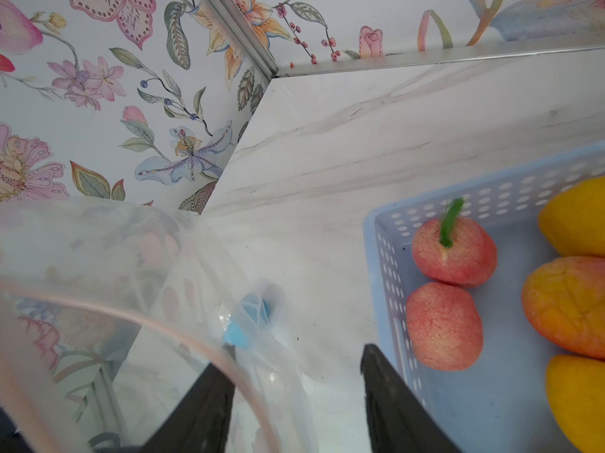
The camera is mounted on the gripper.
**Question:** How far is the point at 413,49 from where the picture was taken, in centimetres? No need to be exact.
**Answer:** 40

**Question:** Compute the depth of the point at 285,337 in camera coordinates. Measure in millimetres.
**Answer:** 344

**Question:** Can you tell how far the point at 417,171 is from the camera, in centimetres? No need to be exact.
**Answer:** 32

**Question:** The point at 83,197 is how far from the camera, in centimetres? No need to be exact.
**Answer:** 45

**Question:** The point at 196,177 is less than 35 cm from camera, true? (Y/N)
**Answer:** N

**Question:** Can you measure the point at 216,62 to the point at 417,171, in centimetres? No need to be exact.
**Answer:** 49

